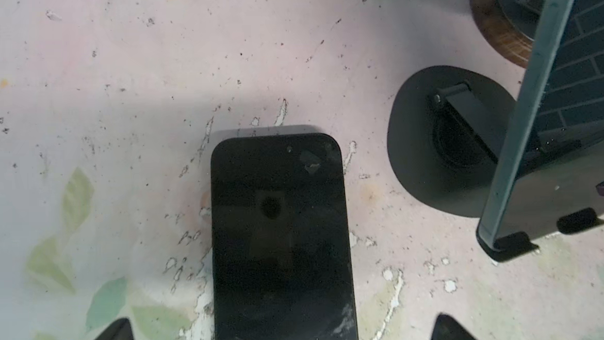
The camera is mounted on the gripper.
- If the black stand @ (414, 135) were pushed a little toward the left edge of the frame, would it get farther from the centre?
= no
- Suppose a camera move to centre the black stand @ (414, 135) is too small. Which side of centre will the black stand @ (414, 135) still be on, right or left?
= right
